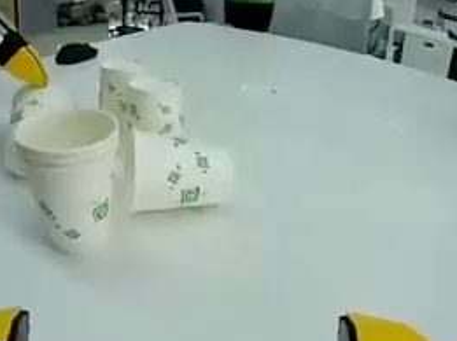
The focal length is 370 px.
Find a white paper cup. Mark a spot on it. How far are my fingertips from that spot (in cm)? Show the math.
Where the fingertips would meet: pixel (209, 289), depth ~ 12.8 cm
White paper cup: pixel (83, 219), depth ~ 25.5 cm
Ahead = object depth - fingertip depth = 25.5 - 12.8 = 12.7 cm
Right of the fingertips ~ -8.0 cm
Down from the fingertips ~ 0.3 cm
Distance = sqrt(ahead**2 + right**2 + down**2) = sqrt(12.7**2 + (-8.0)**2 + 0.3**2) = 15.0 cm
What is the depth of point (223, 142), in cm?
44.0
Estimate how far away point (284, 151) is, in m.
0.427
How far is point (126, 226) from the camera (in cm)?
29.4
